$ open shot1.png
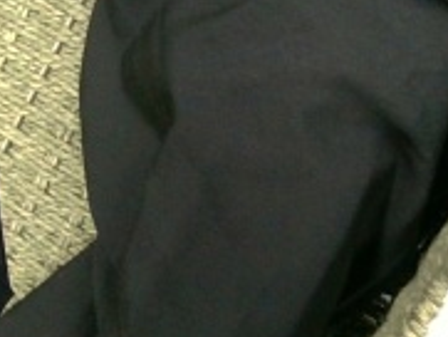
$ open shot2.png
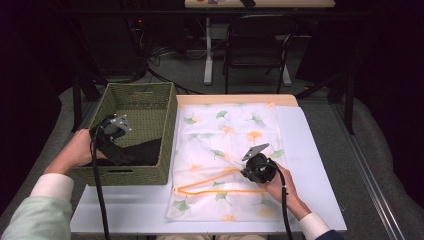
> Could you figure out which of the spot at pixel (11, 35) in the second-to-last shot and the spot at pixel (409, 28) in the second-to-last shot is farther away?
The spot at pixel (11, 35) in the second-to-last shot
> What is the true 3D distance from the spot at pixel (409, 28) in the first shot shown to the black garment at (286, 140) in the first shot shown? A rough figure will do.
2in
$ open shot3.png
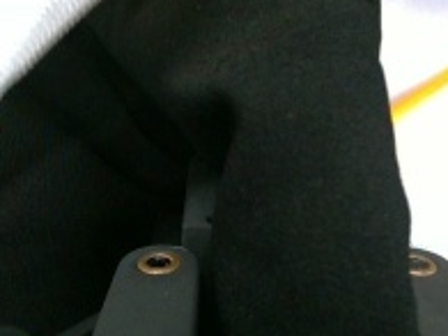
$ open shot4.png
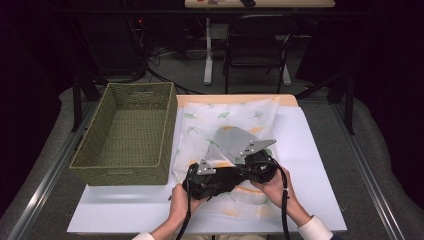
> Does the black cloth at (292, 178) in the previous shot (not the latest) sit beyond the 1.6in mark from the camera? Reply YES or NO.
YES
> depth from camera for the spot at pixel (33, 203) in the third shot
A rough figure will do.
5in
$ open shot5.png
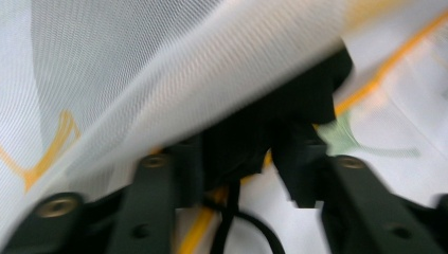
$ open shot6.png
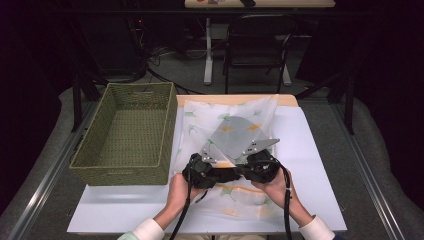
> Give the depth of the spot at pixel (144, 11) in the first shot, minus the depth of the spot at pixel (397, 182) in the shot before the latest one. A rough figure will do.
3in
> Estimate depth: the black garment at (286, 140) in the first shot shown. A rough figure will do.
7in
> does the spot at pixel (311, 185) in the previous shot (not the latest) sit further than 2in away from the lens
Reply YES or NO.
YES
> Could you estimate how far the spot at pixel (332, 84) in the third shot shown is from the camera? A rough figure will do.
3in
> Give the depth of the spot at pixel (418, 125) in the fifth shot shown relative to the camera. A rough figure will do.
6in
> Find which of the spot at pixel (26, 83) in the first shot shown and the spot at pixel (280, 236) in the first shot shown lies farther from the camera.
The spot at pixel (26, 83) in the first shot shown
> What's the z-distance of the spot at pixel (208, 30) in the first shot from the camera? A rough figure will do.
7in
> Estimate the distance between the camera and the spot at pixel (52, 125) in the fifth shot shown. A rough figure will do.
5in
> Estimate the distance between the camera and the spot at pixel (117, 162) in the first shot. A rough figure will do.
9in
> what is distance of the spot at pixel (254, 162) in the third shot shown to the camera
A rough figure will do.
3in
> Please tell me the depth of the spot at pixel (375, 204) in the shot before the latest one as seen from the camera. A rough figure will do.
2in
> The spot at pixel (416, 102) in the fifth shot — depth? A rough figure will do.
6in
